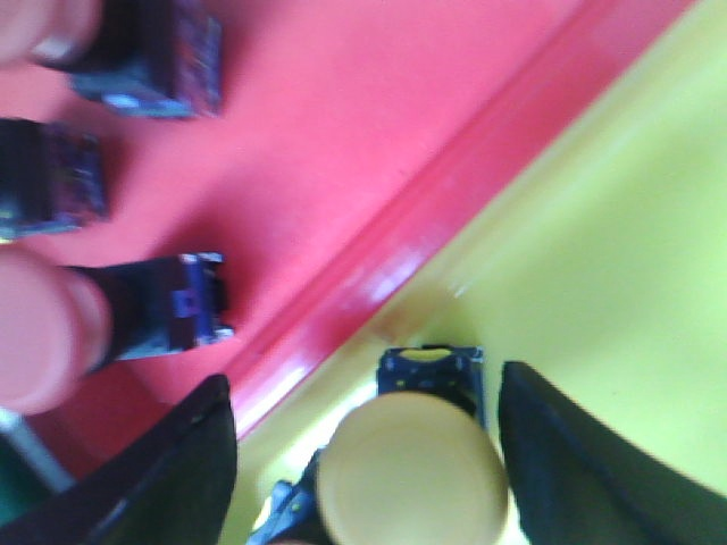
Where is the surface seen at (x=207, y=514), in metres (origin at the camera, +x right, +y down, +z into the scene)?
(-0.027, 0.043, 0.095)

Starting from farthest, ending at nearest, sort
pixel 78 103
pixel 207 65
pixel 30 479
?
pixel 78 103 > pixel 207 65 > pixel 30 479

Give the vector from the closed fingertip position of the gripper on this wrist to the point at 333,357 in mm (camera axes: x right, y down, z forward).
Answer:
(-11, -3, 46)

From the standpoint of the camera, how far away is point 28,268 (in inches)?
4.92

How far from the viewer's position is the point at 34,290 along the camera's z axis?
125mm

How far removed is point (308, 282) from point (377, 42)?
0.269 feet

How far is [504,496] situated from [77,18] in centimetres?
13.8

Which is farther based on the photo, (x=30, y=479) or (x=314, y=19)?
(x=314, y=19)

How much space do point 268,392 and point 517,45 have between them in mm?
130

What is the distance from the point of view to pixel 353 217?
185 millimetres

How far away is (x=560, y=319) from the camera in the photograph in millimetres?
172

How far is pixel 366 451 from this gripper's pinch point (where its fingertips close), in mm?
10

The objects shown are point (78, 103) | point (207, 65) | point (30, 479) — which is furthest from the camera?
point (78, 103)

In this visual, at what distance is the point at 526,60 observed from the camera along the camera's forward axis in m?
0.169

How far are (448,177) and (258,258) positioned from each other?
0.250ft

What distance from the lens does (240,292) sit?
0.635ft

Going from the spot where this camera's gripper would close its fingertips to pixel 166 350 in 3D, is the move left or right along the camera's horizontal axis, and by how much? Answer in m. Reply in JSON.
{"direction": "left", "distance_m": 0.059}

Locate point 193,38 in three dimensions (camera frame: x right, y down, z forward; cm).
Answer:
(-5.4, -7.0, 17.5)

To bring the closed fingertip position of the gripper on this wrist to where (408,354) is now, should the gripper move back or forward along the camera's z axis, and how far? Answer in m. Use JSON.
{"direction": "forward", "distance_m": 0.024}

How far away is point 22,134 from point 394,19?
12.2cm

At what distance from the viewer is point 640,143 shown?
16.6 cm

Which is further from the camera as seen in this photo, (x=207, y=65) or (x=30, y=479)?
(x=207, y=65)

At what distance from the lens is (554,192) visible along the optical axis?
16.9 centimetres

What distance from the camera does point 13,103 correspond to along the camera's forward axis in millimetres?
214

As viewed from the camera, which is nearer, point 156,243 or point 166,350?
point 166,350

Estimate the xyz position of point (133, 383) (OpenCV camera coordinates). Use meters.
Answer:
(-0.083, 0.044, 0.199)

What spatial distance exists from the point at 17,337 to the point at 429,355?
3.74 inches
